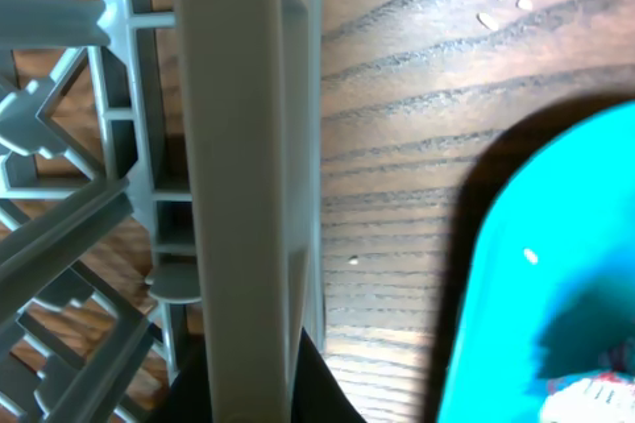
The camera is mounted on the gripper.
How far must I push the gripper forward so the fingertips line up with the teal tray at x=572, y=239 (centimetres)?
4 centimetres

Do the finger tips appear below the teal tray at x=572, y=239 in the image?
yes

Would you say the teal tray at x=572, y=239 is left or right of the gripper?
right

